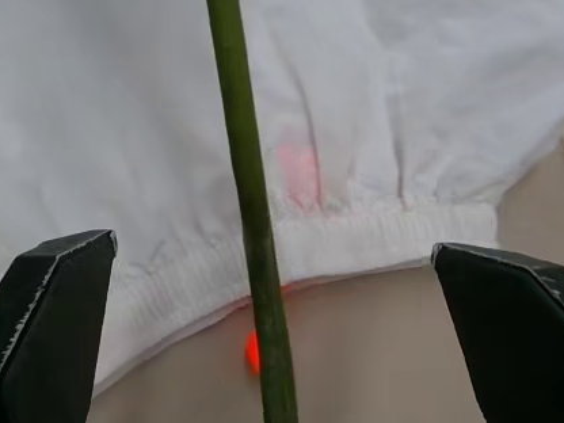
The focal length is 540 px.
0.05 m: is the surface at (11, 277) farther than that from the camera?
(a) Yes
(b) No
a
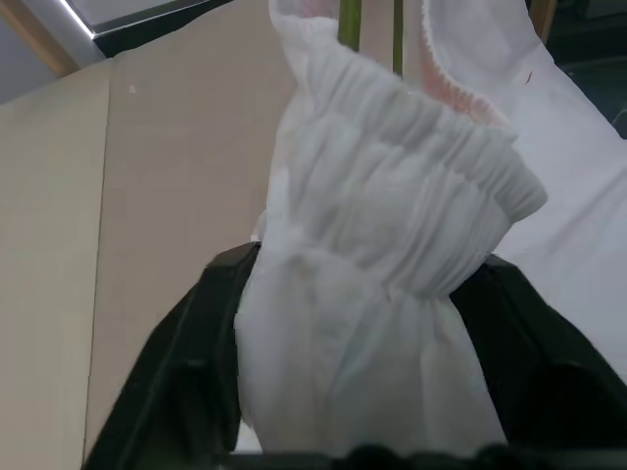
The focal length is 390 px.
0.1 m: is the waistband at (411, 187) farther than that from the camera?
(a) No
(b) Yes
a
